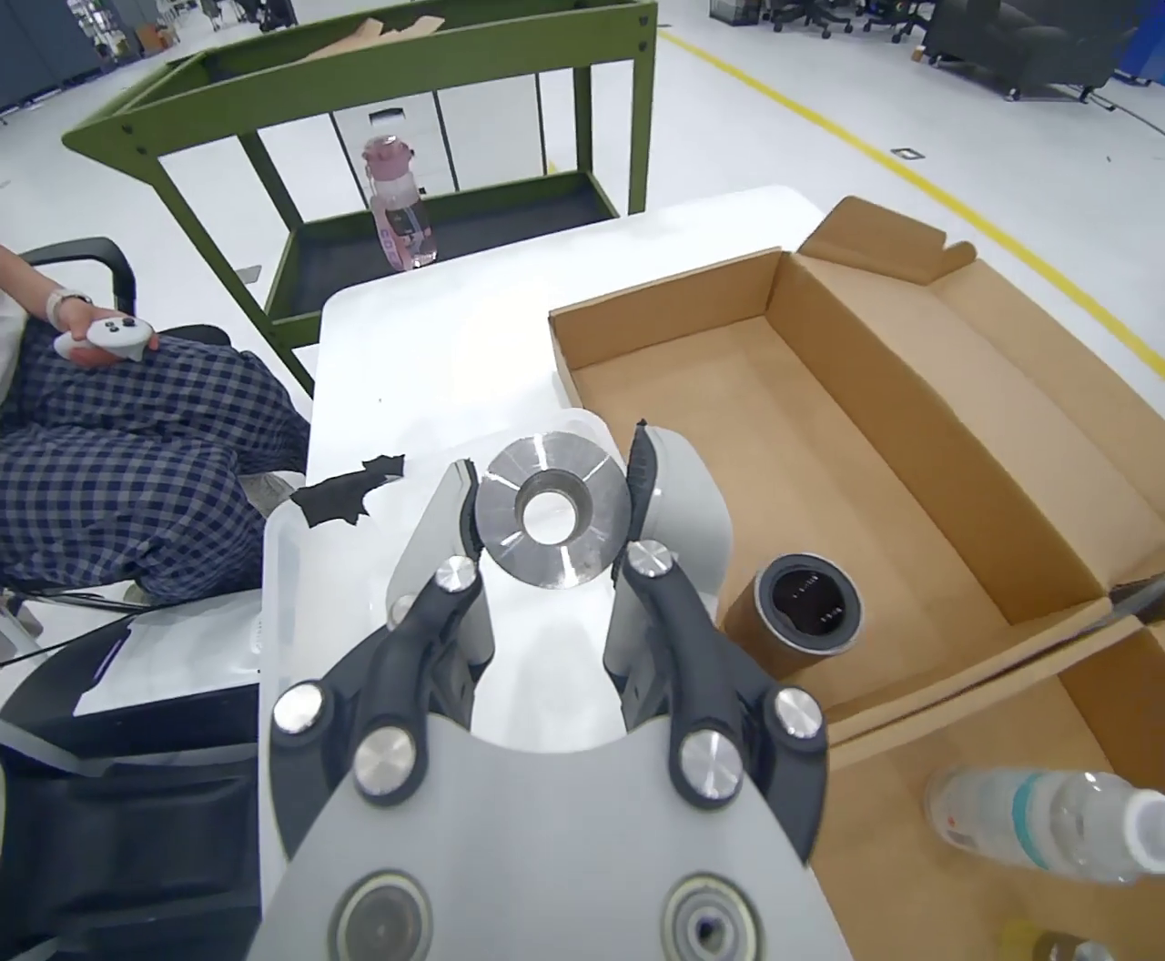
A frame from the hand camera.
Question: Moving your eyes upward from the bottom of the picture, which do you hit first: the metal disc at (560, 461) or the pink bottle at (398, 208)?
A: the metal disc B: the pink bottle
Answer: A

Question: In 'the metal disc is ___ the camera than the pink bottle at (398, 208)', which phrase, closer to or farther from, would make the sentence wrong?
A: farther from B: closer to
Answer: A

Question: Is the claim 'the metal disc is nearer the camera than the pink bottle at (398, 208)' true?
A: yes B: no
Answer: A

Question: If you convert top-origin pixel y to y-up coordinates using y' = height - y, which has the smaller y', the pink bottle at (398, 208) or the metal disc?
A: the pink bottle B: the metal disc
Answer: B

